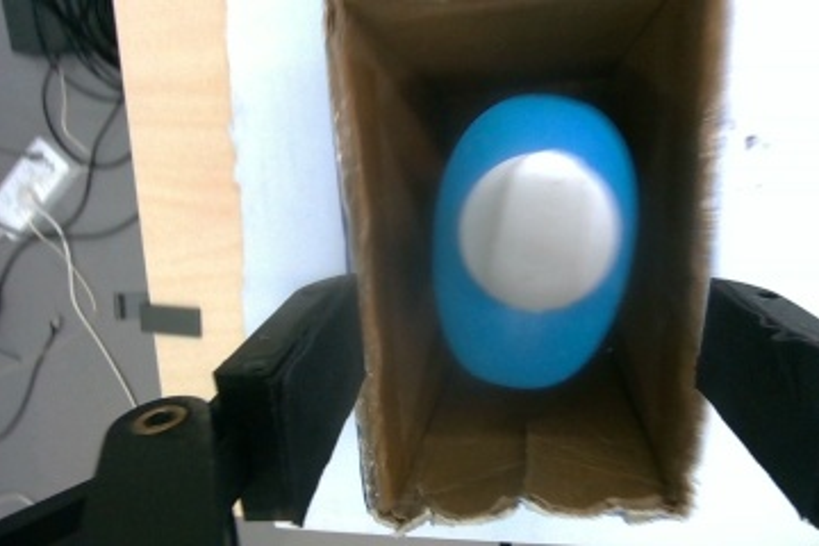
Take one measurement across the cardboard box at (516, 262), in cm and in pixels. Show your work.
Actual size ≈ 9.4 cm
Opposite edges: (356, 262), (706, 262)
Size in the image = 706 − 356 = 350 px
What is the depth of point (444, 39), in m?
0.168
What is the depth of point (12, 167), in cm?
104.2
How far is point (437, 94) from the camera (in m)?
0.256
